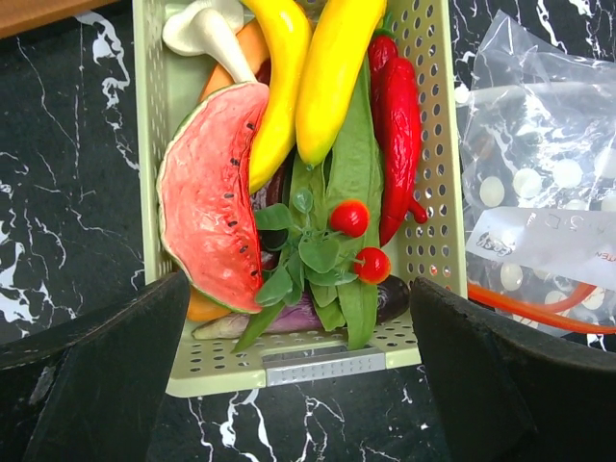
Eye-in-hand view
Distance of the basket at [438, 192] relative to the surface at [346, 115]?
Somewhere around 91 millimetres.
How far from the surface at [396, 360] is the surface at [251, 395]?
~129 millimetres
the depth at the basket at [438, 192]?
Roughly 280 millimetres.
